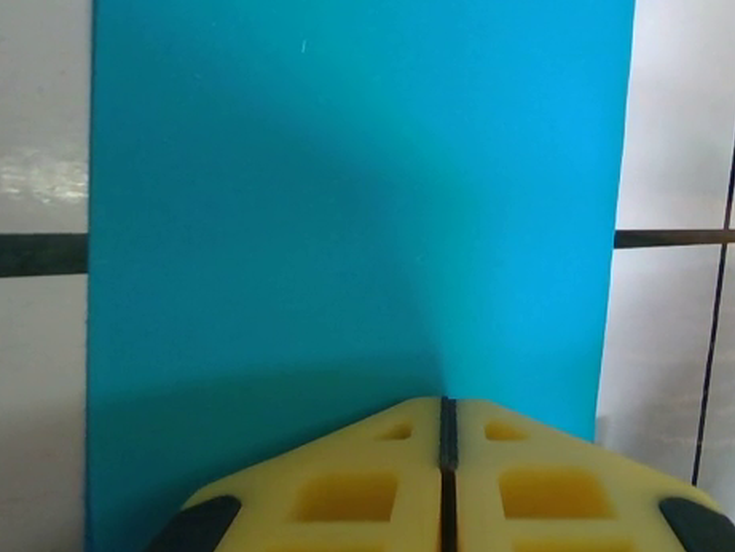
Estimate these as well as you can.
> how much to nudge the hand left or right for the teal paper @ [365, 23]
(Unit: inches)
0.4 in to the left
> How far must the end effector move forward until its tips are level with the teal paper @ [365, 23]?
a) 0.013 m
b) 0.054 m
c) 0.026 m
a) 0.013 m
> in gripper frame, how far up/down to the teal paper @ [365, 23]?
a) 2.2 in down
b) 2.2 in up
b) 2.2 in up
